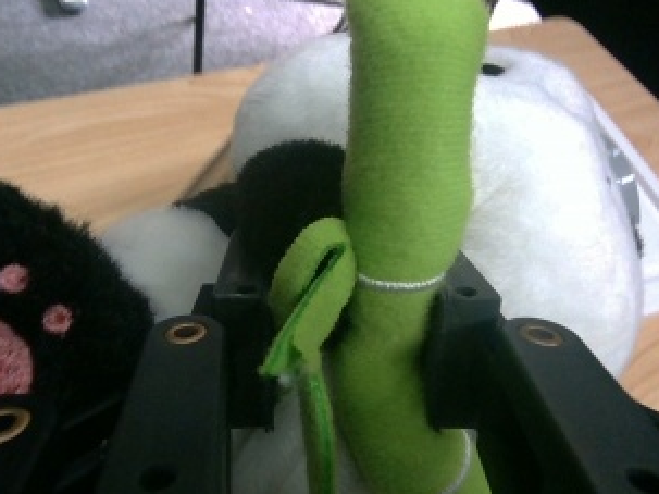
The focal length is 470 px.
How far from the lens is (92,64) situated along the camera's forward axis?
1192 millimetres

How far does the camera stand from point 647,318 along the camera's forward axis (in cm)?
38.1

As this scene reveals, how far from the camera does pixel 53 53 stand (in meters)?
1.177

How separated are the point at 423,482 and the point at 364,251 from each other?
0.142 ft

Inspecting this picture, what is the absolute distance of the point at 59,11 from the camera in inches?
49.33

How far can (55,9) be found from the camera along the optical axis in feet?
4.106

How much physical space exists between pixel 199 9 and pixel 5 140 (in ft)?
2.754

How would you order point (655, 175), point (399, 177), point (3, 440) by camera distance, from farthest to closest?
point (655, 175), point (399, 177), point (3, 440)

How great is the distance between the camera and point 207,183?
33.8 centimetres

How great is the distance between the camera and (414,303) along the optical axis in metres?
0.079

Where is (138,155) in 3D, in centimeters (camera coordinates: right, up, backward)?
(-14.0, 6.7, -33.5)

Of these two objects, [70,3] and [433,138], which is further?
[70,3]

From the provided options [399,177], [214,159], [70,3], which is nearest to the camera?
[399,177]

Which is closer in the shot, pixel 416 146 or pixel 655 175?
pixel 416 146

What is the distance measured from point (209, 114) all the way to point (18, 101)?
99.7 centimetres

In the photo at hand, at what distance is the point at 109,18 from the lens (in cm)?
128.8

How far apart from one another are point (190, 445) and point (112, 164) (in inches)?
12.56

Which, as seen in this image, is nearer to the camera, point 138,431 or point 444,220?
point 138,431

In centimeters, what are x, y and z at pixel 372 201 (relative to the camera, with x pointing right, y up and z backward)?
(0.7, 0.7, -7.4)

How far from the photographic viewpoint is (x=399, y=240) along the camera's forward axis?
7.5 cm

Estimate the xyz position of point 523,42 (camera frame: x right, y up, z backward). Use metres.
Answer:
(0.212, 0.226, -0.535)
